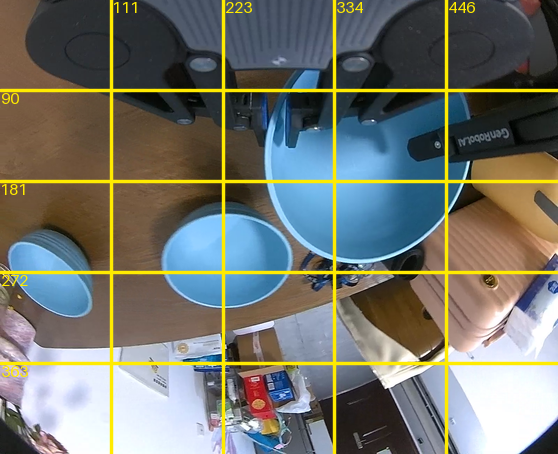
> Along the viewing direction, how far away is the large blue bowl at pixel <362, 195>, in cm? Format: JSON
{"result_cm": 18.8}
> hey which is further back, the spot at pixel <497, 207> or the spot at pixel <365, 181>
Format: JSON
{"result": "spot at pixel <497, 207>"}
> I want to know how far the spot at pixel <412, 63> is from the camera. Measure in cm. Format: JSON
{"result_cm": 5.0}
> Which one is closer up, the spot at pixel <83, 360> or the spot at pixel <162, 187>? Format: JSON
{"result": "spot at pixel <162, 187>"}
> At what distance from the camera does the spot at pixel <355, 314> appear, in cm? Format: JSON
{"result_cm": 58.0}
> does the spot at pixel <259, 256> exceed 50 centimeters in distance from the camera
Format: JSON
{"result": false}
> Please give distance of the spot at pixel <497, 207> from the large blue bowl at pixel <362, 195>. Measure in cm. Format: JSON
{"result_cm": 43.3}
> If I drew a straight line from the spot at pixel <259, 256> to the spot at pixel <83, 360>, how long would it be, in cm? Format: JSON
{"result_cm": 86.2}
